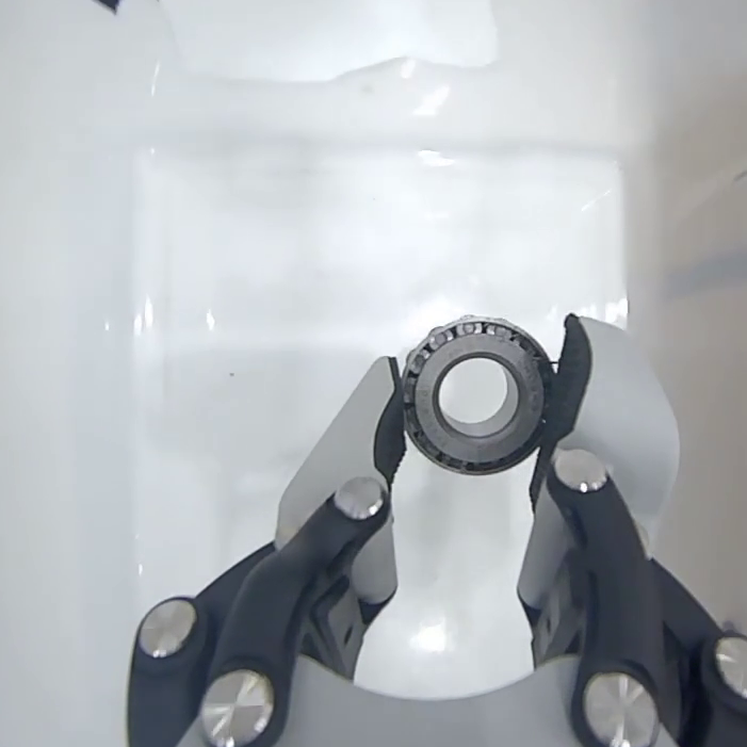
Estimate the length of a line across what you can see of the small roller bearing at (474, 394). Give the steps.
Real span ~ 3.7 cm
Endpoints: (464, 473), (485, 319)
Span in pixels = sqrt((485 - 464)**2 + (473 - 319)**2) = 155 px
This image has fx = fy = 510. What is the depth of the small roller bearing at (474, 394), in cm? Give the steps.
Depth = focal length * real span / span in pixels = 510 * 3.7 / 155 = 12.2 cm
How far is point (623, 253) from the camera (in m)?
0.181
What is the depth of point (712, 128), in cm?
13.9
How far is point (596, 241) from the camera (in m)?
0.181
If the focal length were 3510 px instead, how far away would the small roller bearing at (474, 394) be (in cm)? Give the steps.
Depth = focal length * real span / span in pixels = 3510 * 3.7 / 155 = 83.8 cm
